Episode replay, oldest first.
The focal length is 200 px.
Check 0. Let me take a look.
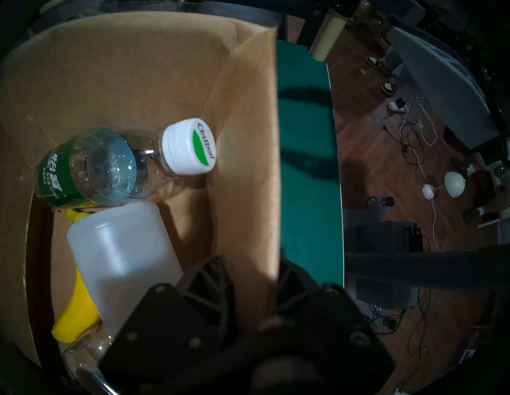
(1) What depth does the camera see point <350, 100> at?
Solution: 135 centimeters.
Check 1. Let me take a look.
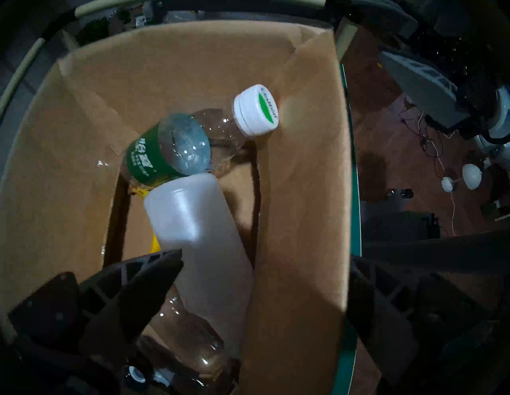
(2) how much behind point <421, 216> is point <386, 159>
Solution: 47 centimeters.
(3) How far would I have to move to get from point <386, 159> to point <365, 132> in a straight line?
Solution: 22 centimeters.
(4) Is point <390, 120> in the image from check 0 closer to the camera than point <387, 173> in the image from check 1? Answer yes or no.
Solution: No.
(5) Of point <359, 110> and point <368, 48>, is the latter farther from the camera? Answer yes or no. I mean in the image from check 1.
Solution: Yes.
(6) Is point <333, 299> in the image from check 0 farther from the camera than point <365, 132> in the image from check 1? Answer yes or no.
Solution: No.
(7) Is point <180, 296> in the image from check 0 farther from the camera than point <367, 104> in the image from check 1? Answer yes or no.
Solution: No.
